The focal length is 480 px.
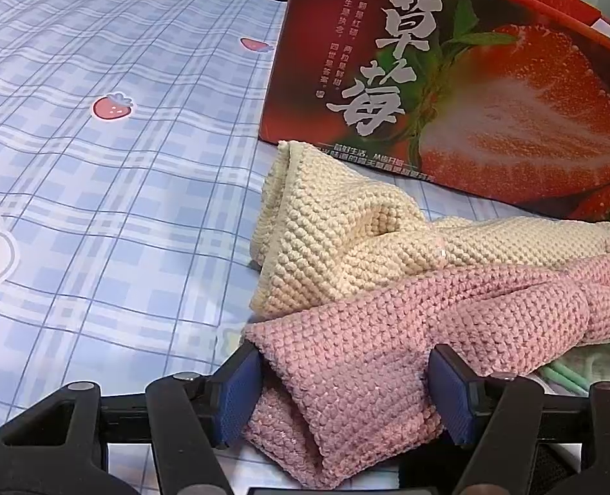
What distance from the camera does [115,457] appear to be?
135mm

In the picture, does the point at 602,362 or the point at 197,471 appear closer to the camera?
the point at 197,471

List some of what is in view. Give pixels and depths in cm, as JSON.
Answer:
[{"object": "pink knitted cloth", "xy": [457, 315], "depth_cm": 16.6}, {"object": "strawberry box", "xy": [483, 89], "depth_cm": 23.9}, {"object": "checked bedsheet", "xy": [32, 128], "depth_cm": 23.8}, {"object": "knitted cloths", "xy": [419, 270], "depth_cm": 18.3}, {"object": "cream knitted cloth", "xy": [354, 231], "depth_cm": 17.8}]

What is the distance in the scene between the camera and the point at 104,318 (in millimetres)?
170

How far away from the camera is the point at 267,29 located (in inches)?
16.21

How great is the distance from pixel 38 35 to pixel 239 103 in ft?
0.626

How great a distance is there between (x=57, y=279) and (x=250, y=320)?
0.267 feet

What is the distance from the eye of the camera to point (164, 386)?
3.81 inches

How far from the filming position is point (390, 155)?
0.275m

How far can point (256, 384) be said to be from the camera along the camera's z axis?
0.136m

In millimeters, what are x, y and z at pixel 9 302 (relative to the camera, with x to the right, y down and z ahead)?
(-116, 22, 162)

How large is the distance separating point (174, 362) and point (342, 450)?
0.069 metres

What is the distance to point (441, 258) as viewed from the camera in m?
0.184

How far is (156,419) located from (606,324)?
0.181 meters

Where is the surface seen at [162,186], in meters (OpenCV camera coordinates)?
(-0.071, -0.030, 0.230)

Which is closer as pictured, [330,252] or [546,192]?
[330,252]

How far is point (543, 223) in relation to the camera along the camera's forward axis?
226 mm
